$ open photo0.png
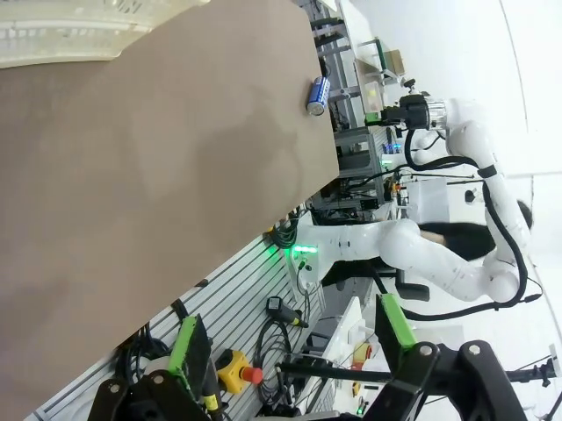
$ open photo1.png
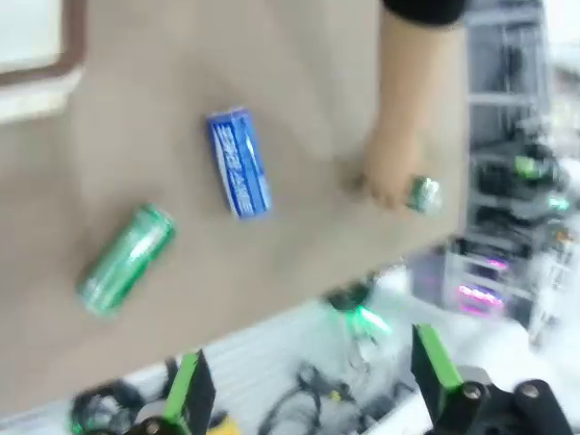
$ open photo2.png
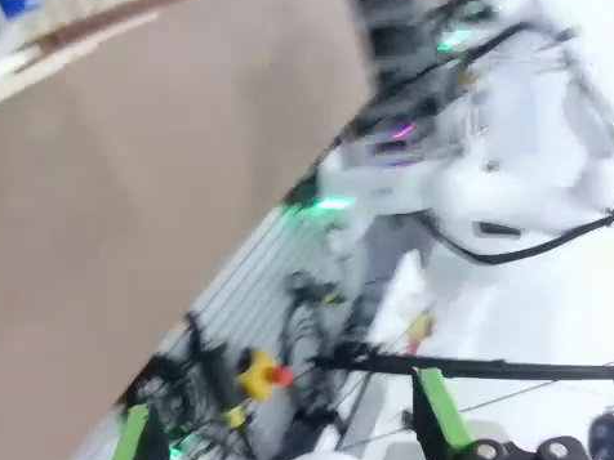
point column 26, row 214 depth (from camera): 0.397 meters.
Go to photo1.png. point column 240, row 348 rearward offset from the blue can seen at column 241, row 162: 0.281 meters.
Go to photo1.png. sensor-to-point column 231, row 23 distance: 0.435 meters.
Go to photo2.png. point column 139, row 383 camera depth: 0.653 meters.
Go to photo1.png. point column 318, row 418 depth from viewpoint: 0.895 meters.
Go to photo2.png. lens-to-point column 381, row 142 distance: 3.116 meters.
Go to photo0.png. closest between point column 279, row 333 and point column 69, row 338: Point column 69, row 338.
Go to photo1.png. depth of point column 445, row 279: 2.731 meters.
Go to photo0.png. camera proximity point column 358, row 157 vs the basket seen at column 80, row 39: The basket seen at column 80, row 39.
